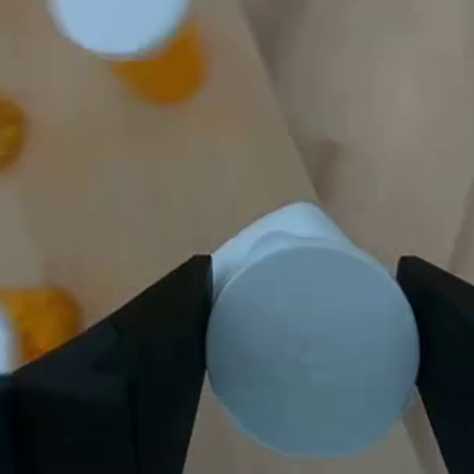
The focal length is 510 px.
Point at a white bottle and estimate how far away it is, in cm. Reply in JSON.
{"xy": [308, 333], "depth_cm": 8.7}
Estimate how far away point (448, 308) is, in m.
0.08
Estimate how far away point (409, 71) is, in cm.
27.2
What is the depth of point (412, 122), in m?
0.27
